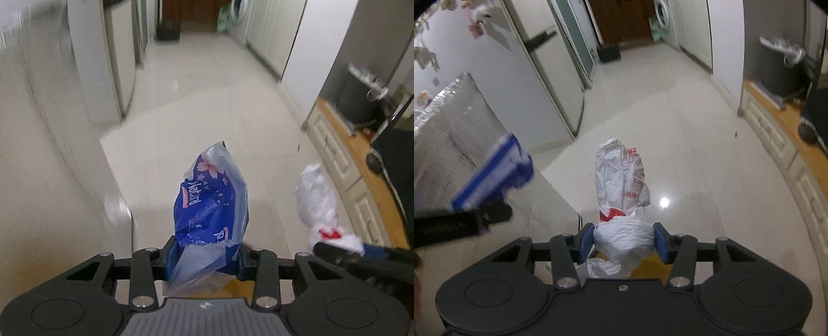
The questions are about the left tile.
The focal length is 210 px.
Could you tell me how far apart the floor seen at (205, 100) and the spot at pixel (351, 282) really are? Answer: 52 in
what is distance of the floor seen at (205, 100) to the camera Answer: 51 in
How far off is the spot at pixel (372, 233) from whoever took this picture? Answer: 27 in
